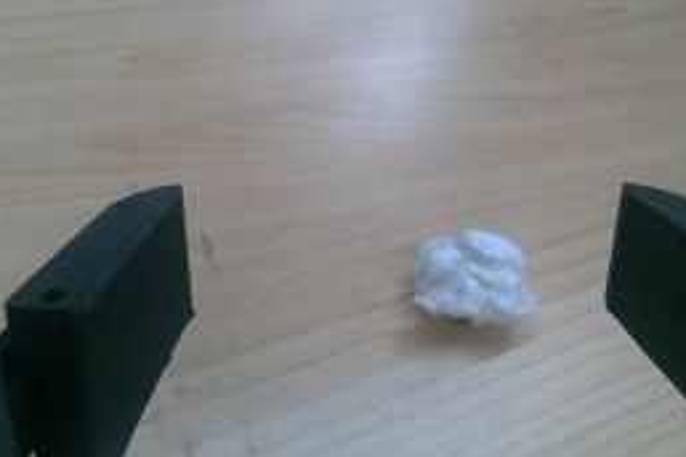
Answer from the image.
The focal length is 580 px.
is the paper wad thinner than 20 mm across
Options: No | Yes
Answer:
No
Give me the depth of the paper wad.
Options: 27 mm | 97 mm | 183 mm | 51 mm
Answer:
183 mm
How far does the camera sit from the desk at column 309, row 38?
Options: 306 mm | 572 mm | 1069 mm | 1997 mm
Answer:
306 mm
